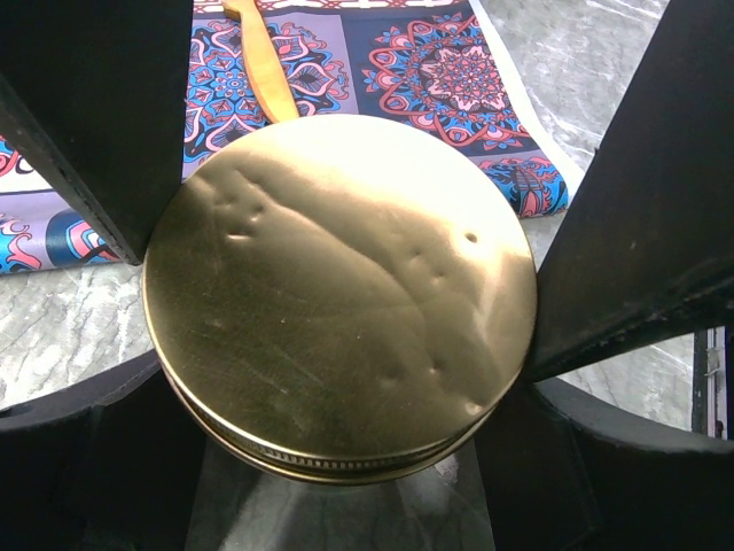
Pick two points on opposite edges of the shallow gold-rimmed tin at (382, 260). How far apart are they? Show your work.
Real size ≈ 8.1 cm
Edges: (195, 417), (484, 176)
Size in pixels = sqrt((484 - 195)^2 + (417 - 176)^2) = 376 px
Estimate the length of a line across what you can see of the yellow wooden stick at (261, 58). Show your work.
Real size ≈ 1.7 cm
Edges: (245, 65), (276, 53)
Size in pixels = sqrt((276 - 245)^2 + (65 - 53)^2) = 33 px
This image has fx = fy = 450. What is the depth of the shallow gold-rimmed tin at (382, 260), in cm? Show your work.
Depth = focal length * real size / size in pixels = 450 * 8.1 / 376 = 9.7 cm
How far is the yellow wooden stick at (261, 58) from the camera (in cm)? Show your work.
Depth = focal length * real size / size in pixels = 450 * 1.7 / 33 = 23.2 cm
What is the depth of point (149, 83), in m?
0.08
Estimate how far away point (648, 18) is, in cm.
26.2
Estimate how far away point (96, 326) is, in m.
0.15
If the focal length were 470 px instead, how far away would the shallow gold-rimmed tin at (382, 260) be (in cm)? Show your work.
Depth = focal length * real size / size in pixels = 470 * 8.1 / 376 = 10.1 cm
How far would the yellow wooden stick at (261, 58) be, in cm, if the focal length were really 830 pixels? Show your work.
Depth = focal length * real size / size in pixels = 830 * 1.7 / 33 = 42.8 cm
